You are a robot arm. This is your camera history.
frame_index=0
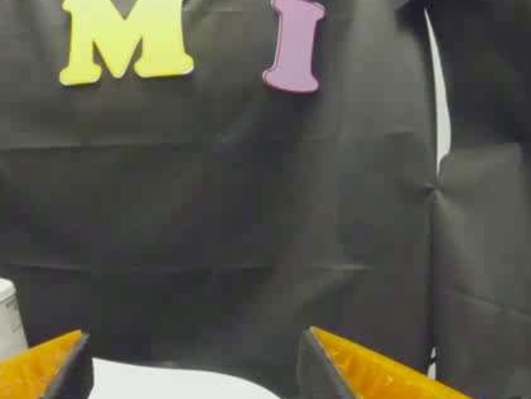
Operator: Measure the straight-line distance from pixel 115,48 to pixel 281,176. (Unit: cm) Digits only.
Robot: 58.5
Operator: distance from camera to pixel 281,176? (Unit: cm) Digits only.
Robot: 102.2
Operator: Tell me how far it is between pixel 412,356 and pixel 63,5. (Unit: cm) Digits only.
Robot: 145.7
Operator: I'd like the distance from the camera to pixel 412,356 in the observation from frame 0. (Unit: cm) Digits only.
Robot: 93.5
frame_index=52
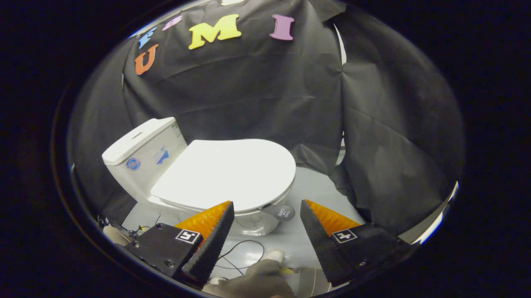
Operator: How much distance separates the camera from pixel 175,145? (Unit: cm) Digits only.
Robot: 49.8
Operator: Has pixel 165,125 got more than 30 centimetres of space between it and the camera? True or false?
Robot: true
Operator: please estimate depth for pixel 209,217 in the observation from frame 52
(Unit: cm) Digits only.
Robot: 10.6
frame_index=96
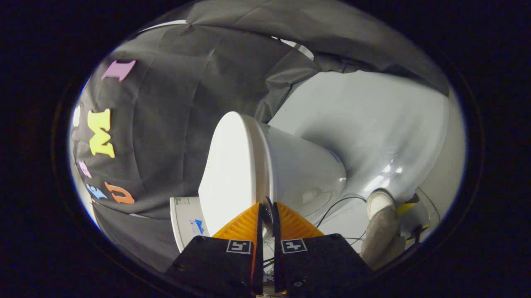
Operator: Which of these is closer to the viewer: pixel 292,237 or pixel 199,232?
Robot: pixel 292,237
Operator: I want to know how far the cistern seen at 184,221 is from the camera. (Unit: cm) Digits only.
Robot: 38.0
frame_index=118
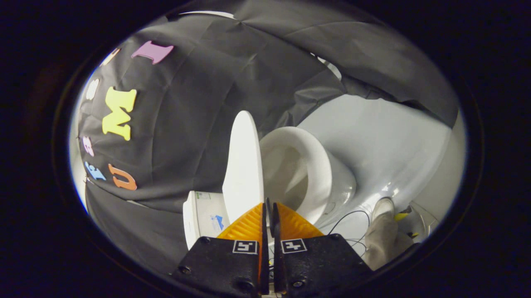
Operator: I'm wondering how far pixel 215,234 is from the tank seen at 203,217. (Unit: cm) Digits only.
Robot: 9.3
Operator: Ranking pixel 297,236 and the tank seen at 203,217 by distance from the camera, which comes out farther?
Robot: tank seen at 203,217
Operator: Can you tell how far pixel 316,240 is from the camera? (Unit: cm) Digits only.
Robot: 6.2
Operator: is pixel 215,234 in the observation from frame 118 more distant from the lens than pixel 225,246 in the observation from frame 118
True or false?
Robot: true
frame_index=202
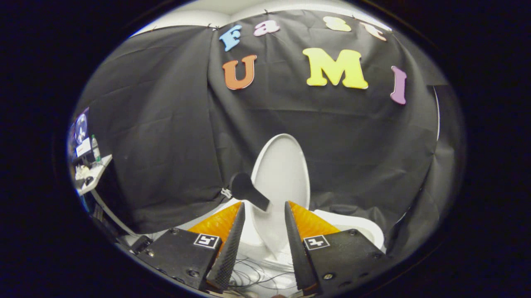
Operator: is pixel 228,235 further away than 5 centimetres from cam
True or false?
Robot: true
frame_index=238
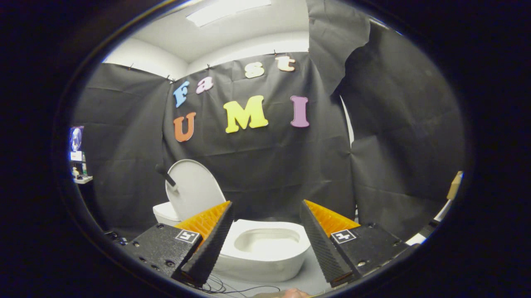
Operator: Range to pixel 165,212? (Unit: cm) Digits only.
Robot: 37.3
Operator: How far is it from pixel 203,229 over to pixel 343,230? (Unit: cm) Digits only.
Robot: 10.5
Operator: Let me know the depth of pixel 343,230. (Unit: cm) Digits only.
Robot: 6.6
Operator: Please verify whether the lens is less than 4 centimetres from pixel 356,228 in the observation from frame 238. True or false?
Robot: false
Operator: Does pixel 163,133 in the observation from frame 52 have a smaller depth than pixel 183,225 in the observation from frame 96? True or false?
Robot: false
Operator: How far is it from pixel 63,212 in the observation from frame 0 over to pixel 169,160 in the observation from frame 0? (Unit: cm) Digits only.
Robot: 33.1
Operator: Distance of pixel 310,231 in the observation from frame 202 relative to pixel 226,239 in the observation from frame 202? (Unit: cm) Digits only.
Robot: 6.2
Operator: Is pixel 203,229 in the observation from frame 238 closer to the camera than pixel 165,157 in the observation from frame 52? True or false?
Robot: true
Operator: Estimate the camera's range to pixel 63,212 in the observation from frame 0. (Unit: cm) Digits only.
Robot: 97.9
